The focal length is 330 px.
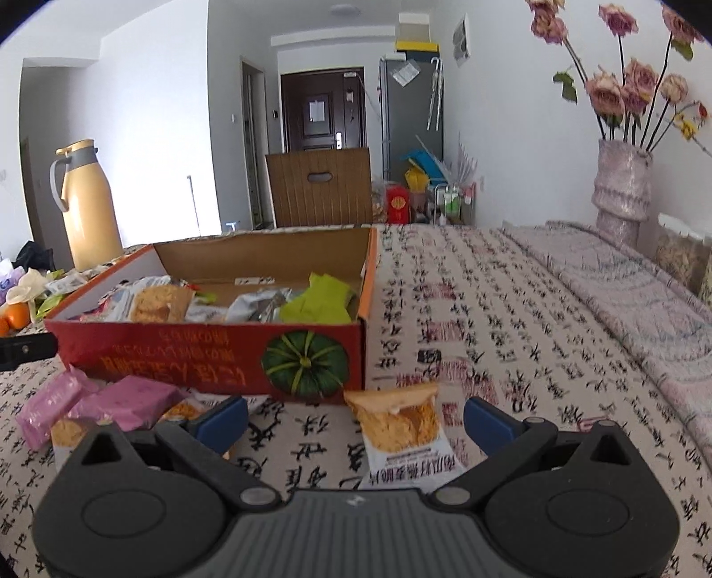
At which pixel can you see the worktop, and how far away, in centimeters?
(512,311), 33.5 centimeters

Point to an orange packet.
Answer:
[401, 427]

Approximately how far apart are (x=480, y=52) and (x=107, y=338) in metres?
2.066

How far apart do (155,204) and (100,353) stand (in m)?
2.993

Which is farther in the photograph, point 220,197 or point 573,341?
point 220,197

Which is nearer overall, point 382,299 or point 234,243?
point 382,299

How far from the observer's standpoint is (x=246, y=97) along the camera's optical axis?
2.917 metres

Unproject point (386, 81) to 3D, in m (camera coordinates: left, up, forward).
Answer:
(-0.250, 2.102, 2.333)

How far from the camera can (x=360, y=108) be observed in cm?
386.9

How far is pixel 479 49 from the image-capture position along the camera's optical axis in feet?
4.248

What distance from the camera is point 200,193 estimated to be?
8.047 ft

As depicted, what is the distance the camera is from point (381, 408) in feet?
0.663

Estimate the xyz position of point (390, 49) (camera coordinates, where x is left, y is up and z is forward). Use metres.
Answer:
(-0.451, 3.658, 3.322)

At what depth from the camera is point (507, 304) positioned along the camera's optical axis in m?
0.348

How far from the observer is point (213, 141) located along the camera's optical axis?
229.7 centimetres

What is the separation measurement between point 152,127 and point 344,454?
3.170 metres

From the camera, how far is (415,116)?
8.154 feet

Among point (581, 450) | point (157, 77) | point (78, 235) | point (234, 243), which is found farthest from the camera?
point (157, 77)

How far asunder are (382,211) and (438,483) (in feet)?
5.903
